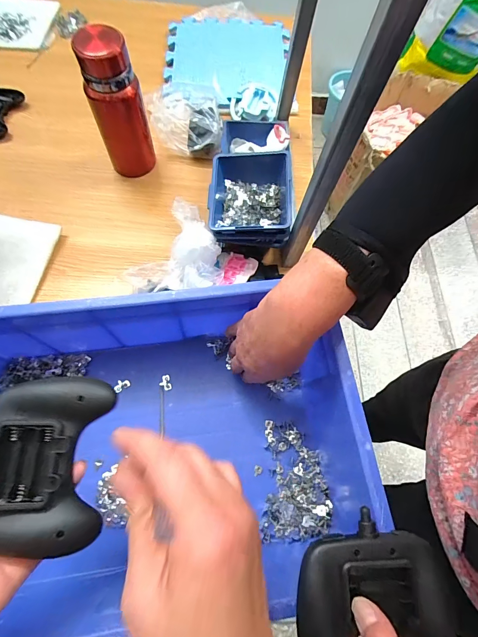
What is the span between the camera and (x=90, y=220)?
581mm

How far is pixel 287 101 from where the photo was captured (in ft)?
2.195

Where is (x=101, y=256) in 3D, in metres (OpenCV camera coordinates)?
(-0.240, -0.108, 0.554)

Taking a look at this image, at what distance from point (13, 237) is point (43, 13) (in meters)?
0.657

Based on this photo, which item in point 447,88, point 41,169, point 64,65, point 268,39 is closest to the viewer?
point 41,169

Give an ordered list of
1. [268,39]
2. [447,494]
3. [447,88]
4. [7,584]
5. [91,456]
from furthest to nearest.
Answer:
[447,88] → [268,39] → [91,456] → [447,494] → [7,584]

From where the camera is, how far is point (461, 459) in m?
0.307

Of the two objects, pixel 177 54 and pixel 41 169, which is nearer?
pixel 41 169

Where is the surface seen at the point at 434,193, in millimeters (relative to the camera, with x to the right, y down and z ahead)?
(175, -112, 285)

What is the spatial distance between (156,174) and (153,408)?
448mm

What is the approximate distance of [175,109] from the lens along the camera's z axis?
697 millimetres

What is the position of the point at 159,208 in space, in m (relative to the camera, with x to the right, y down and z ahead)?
(-0.151, -0.209, 0.602)

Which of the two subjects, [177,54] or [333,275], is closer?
[333,275]

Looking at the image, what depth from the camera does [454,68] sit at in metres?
1.360

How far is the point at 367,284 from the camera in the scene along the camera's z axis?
285 millimetres

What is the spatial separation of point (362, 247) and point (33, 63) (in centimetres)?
87.7

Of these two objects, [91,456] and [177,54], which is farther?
[177,54]

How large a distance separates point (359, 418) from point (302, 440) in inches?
5.84

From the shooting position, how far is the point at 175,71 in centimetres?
72.3

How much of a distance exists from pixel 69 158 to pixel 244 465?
2.141 feet

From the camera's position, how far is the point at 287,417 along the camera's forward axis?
46.3 centimetres

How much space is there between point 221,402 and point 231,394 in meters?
0.018

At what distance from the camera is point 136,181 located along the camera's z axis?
61.9cm
